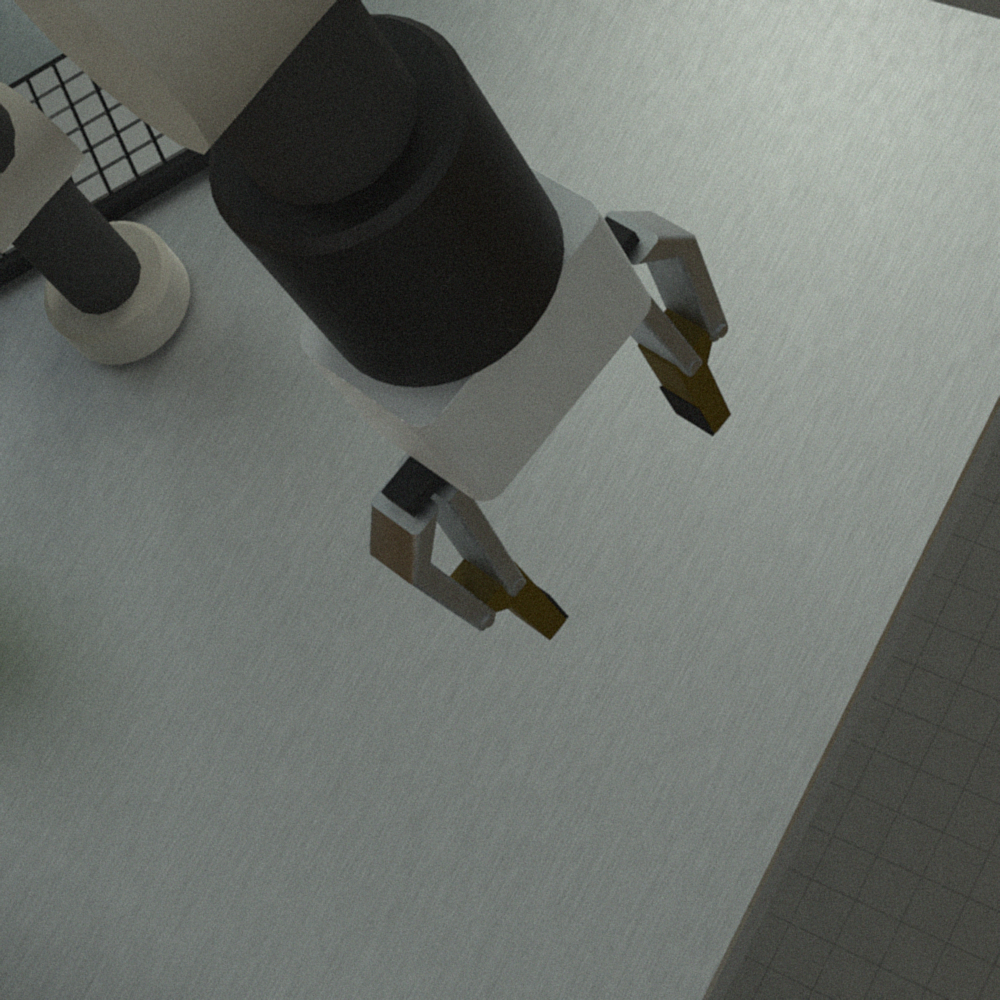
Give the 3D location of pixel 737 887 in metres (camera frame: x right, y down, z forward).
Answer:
(0.115, 0.188, 1.044)

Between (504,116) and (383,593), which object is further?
(504,116)

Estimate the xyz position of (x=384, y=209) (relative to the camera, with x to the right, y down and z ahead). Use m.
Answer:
(-0.028, -0.071, 0.523)

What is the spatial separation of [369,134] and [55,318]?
0.772 meters

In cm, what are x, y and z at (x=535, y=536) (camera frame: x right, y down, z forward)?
(1.9, 1.9, 115.0)

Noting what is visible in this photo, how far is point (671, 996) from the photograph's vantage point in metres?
1.033

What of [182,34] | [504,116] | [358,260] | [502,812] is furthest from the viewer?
[504,116]

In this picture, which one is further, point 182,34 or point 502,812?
point 502,812

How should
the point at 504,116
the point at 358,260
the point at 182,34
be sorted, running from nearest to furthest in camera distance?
1. the point at 182,34
2. the point at 358,260
3. the point at 504,116

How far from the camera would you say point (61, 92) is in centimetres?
134.6

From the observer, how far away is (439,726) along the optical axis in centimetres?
112.3

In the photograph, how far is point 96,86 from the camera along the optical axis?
1343 mm

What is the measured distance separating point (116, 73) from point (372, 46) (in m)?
0.064

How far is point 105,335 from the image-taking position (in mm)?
1241

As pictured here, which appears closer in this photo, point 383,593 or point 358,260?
point 358,260

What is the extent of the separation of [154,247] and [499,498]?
26.4 centimetres

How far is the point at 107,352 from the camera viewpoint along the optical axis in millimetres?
1254

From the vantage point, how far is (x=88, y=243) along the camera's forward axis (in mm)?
1195

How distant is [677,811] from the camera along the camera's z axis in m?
1.068

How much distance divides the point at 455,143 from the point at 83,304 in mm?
747

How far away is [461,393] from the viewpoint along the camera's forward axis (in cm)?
58.7

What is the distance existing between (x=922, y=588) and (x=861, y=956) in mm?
905

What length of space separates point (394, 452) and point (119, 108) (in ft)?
1.008
